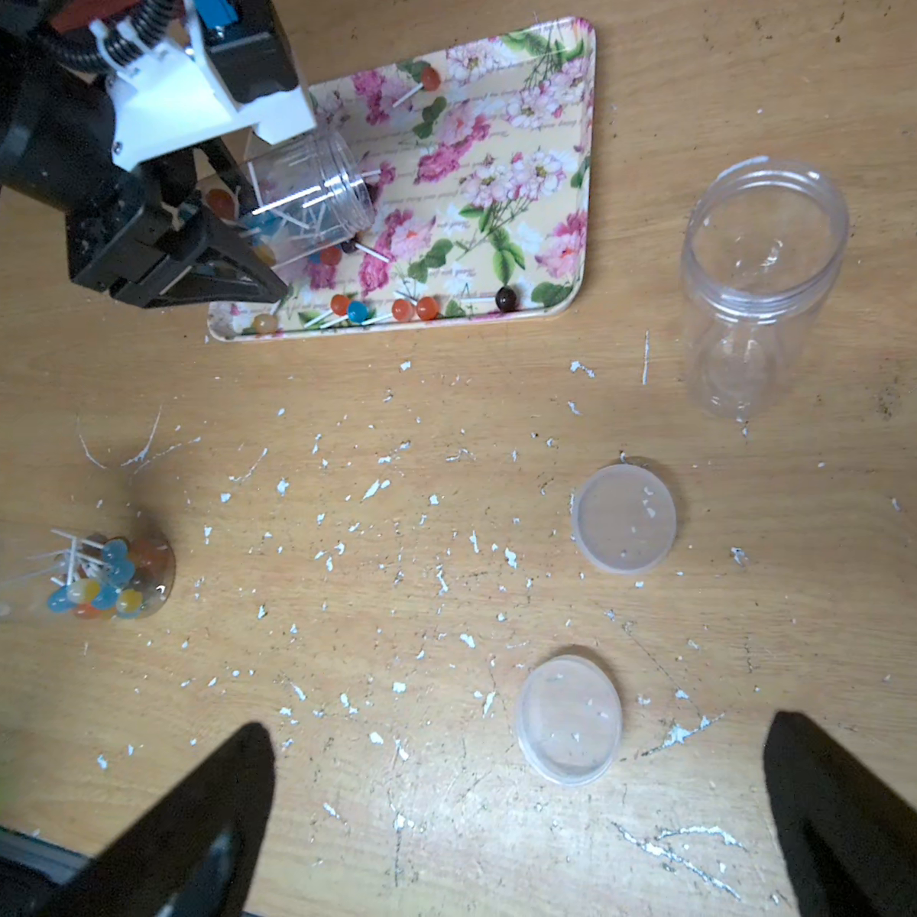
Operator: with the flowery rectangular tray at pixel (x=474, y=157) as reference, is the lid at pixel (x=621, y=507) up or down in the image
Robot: down
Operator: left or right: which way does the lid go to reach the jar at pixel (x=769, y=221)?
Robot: right
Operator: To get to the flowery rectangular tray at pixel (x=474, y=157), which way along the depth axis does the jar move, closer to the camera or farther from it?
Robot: farther
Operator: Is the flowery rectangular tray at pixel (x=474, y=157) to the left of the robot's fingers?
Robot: yes
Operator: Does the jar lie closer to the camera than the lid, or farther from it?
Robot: closer
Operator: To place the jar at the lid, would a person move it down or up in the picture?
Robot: down
